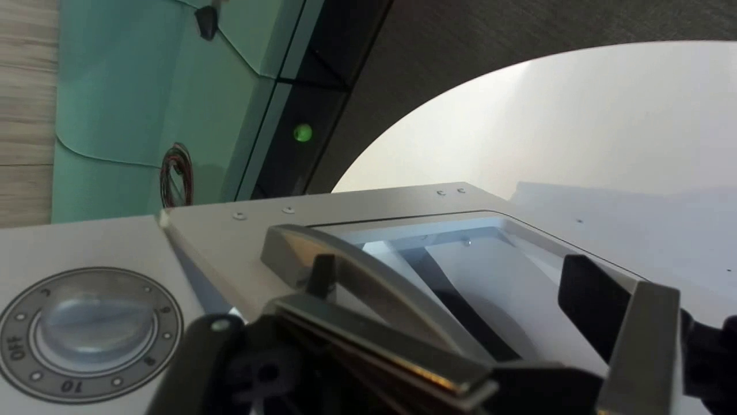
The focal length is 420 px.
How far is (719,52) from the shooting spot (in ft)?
1.071

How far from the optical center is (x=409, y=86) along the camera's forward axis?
1455 mm

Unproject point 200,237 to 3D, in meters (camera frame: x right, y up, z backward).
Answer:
(-0.085, -0.014, -0.212)

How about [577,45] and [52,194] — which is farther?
[52,194]

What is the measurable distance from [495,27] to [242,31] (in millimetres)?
834

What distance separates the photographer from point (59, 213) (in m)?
2.057

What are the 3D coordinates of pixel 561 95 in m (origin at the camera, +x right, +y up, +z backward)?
(0.186, 0.111, -0.412)

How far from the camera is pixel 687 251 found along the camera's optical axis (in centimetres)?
35.3

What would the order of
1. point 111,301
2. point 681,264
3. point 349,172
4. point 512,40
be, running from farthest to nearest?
point 512,40 → point 349,172 → point 681,264 → point 111,301

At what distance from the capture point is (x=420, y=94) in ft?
4.693

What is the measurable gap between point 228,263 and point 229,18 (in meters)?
1.534

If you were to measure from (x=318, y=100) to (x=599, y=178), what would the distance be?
4.644 ft

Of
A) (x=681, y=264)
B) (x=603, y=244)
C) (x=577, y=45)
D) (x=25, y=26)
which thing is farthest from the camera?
(x=25, y=26)

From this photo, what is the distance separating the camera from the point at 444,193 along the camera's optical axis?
38.1 centimetres

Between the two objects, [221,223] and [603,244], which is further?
[603,244]

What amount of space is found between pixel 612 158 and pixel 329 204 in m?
0.270

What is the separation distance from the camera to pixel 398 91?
1.497 m

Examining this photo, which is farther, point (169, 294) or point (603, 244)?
point (603, 244)

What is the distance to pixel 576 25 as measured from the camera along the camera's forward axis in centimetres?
104.8

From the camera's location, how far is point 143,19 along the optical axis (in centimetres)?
157.6

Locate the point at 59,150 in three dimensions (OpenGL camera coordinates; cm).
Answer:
(-136.4, 26.1, -185.9)

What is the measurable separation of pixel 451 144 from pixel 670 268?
0.250 meters

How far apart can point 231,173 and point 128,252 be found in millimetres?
1507
